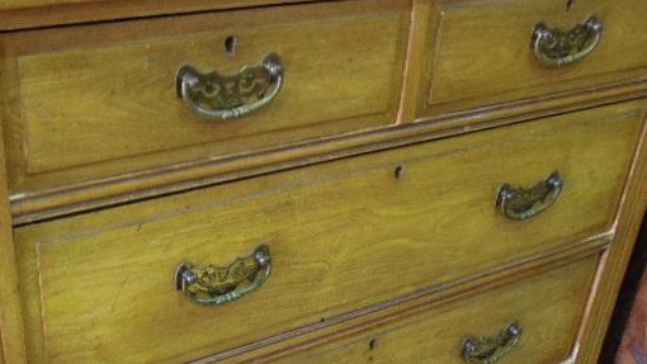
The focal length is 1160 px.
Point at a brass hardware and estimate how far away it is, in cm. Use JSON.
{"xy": [232, 89], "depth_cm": 130.7}
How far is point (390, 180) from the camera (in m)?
1.514
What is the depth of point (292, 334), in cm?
155.5
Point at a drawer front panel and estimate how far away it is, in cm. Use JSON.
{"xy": [307, 246], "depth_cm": 149.3}
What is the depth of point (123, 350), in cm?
140.9
